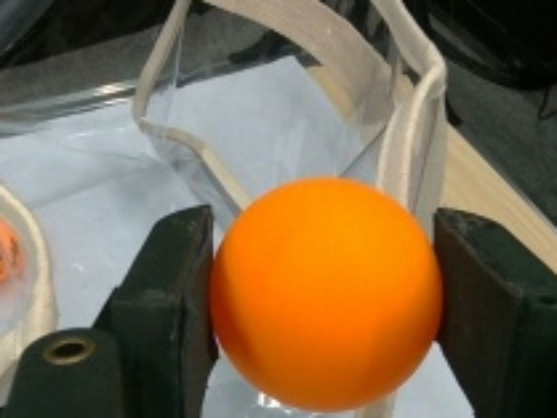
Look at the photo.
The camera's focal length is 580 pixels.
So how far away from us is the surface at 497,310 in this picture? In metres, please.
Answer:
0.075 metres
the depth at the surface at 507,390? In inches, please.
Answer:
2.9 inches
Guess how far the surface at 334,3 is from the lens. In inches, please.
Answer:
10.9 inches
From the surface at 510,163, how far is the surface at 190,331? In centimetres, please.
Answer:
141.1 centimetres
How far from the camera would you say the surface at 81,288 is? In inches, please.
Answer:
13.3 inches
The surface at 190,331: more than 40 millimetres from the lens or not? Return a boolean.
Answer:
true
